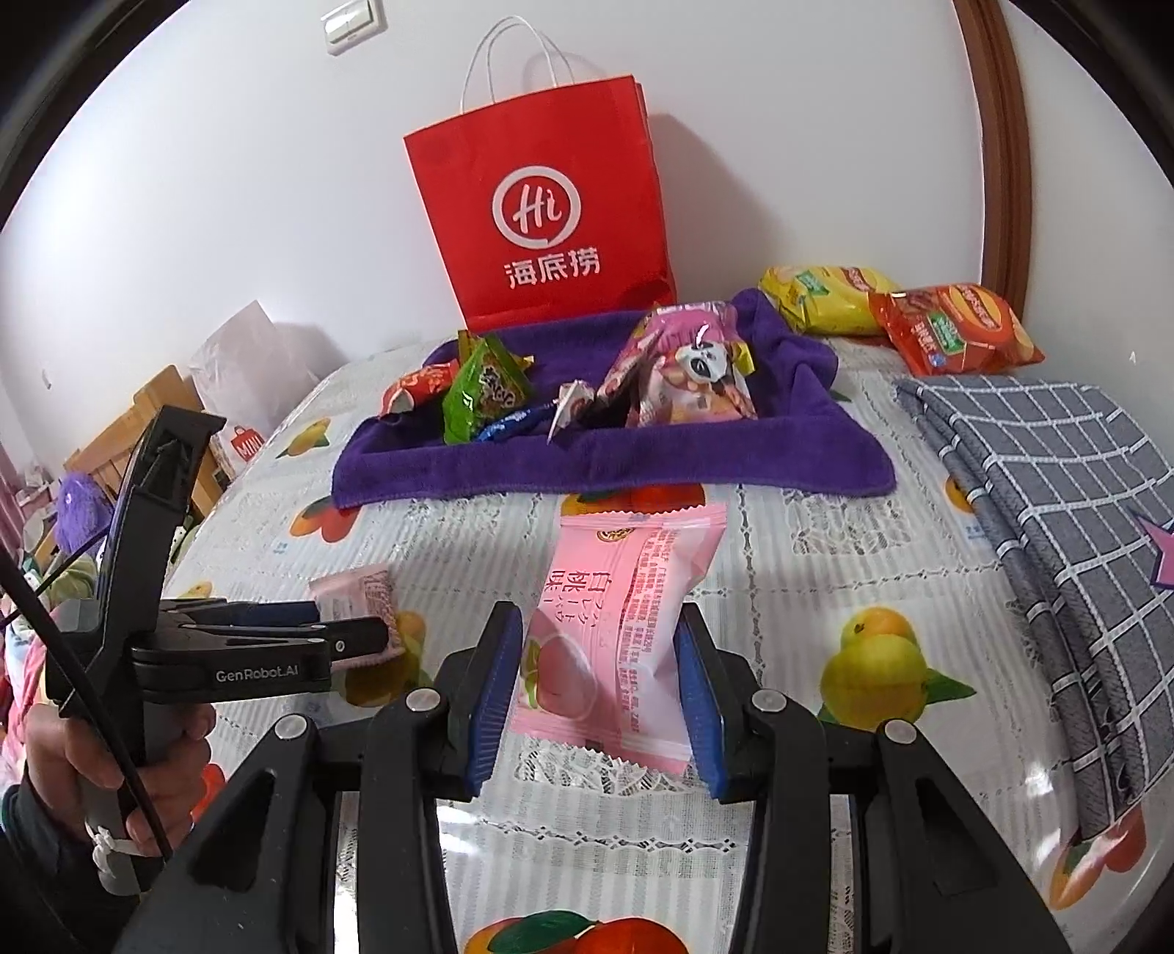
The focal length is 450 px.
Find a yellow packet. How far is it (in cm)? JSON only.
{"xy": [821, 299], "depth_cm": 36.4}
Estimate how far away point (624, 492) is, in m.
0.267
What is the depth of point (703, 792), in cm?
13.9
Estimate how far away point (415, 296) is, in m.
0.540
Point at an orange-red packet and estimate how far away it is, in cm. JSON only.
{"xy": [947, 329], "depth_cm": 28.9}
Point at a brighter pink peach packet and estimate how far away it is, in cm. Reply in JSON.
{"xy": [596, 684], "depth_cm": 11.0}
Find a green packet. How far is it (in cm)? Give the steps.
Pixel: (491, 385)
Edge pixels: (443, 411), (517, 362)
Apparent size = sqrt((517 - 443)**2 + (411 - 362)**2) = 89 px
Actual size ~ 7.0 cm
Depth = focal length * actual size / apparent size = 450 * 7.0 / 89 = 35.4 cm
